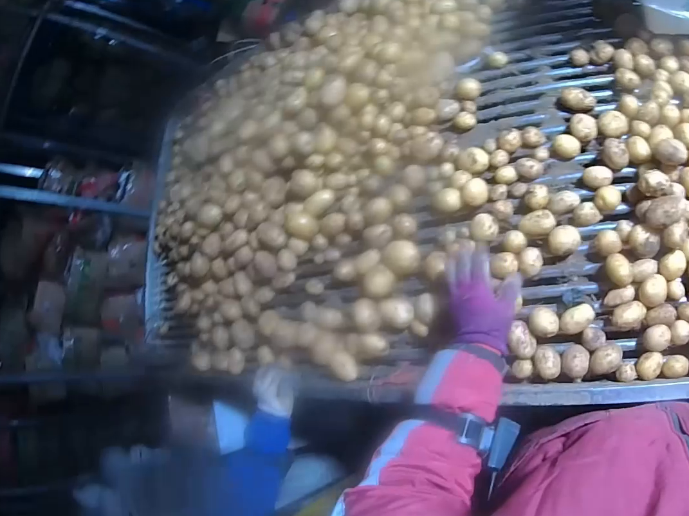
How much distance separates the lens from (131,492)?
283.8cm

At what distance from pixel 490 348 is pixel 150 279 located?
1.156 meters

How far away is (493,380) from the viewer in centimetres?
40.6

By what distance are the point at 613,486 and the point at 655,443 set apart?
86 mm

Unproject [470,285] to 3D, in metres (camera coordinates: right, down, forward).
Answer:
(0.165, 0.036, 0.500)

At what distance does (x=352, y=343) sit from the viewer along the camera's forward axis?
71.4cm

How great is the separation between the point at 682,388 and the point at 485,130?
0.530m

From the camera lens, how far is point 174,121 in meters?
1.264

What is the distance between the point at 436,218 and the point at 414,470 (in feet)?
1.459

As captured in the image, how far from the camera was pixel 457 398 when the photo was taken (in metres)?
0.397

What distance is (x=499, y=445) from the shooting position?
1.277ft

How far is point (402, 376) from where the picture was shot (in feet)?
2.120

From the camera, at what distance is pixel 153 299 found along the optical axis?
122.5 cm

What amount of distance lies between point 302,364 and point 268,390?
98 millimetres

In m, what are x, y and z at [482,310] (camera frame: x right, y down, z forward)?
(0.171, 0.064, 0.467)

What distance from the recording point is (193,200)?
0.885 meters

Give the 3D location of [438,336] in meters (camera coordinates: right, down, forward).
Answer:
(0.147, 0.122, 0.598)
